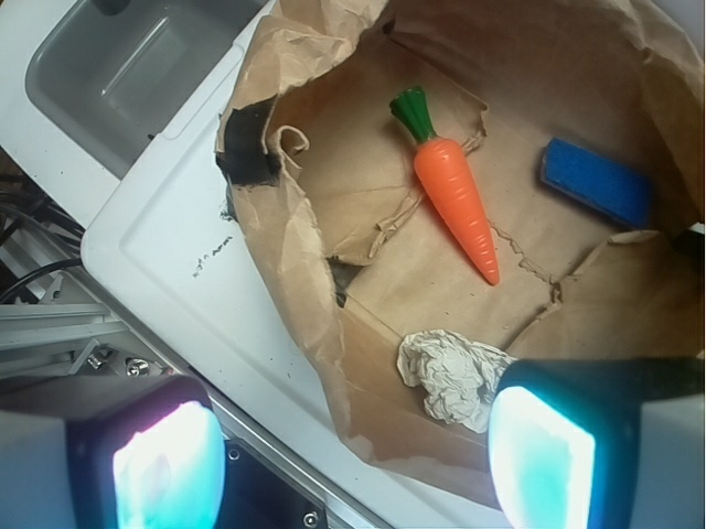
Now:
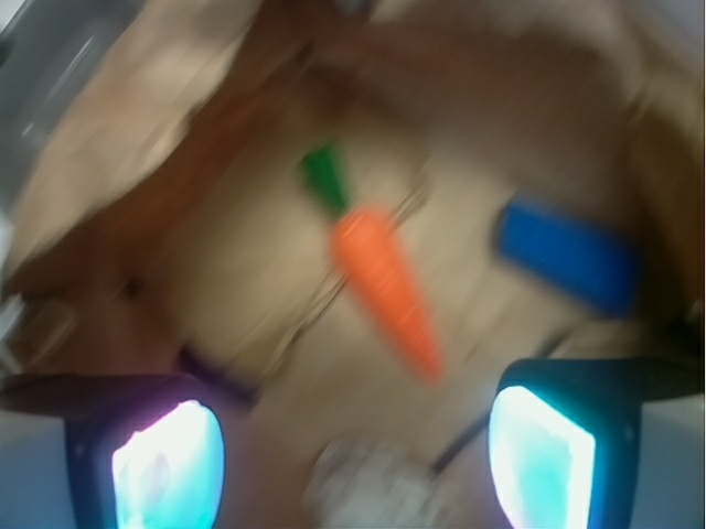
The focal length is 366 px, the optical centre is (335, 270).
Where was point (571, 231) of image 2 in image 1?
[598, 163]
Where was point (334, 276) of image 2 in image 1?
[413, 195]
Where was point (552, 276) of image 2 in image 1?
[585, 195]
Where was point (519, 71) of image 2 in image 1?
[562, 36]
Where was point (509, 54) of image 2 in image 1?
[556, 23]
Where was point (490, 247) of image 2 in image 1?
[535, 177]
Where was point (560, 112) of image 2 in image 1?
[590, 69]
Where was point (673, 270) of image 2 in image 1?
[675, 191]
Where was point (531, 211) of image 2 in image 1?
[567, 147]
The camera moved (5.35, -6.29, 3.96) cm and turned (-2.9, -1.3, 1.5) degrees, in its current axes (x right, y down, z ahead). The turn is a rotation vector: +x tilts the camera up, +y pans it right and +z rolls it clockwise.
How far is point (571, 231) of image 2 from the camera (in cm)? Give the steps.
Match in image 1: (598, 163)
Lens distortion: too large to triangulate
Estimated depth ≈ 16.6 cm
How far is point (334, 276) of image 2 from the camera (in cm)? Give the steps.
Match in image 1: (413, 195)
Lens distortion: small
Corrected for the turn = (413, 195) rotated by (2.9, 1.3, -1.5) degrees = (420, 173)
Disparity in y = 173 − 276 = -103 px
Pixels from centre = 173 − 270 = -97 px
Depth = (focal length × move down − pixels from centre × move ahead) / disparity = (366 × (-6.29) − (-97) × 3.96) / (-103) = (-2302.14 − (-384.12)) / (-103) = -1918.02 / (-103) = 18.6 cm
